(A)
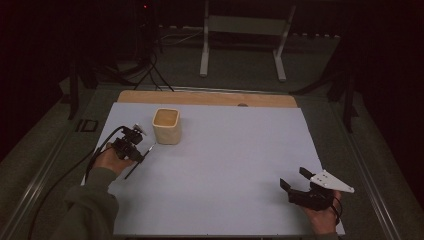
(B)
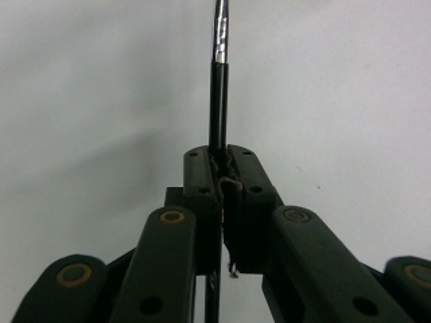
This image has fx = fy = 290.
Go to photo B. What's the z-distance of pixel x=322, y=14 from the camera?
14.6 cm
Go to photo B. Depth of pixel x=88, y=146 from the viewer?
13.6 cm
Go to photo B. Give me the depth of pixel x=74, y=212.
13.8 cm
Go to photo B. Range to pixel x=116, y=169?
13.9 cm
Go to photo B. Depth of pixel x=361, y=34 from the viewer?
14.9 cm
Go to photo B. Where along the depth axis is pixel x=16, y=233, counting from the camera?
13.5 cm
